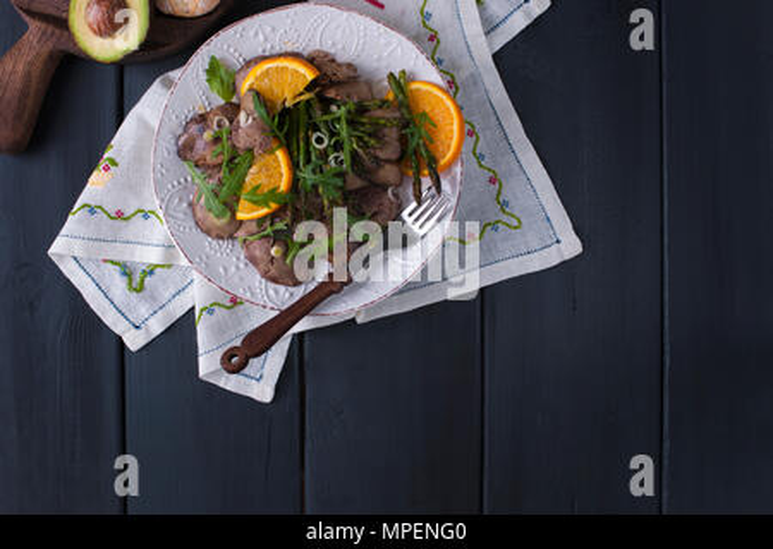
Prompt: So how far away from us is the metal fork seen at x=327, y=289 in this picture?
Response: 745 millimeters

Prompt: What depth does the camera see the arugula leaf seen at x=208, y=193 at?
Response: 736 millimeters

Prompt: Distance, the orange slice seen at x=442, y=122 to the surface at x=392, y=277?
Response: 123 millimeters

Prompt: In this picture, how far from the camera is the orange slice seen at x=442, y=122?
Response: 745 millimeters

